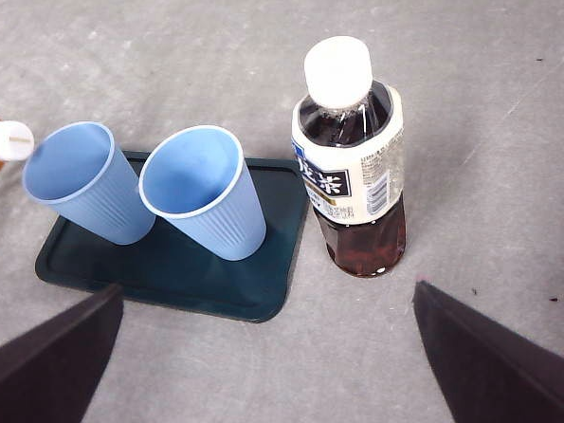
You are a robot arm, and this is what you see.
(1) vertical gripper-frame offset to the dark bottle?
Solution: 0.2cm up
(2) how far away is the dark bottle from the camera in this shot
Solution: 22.4cm
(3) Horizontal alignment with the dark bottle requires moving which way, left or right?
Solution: Right
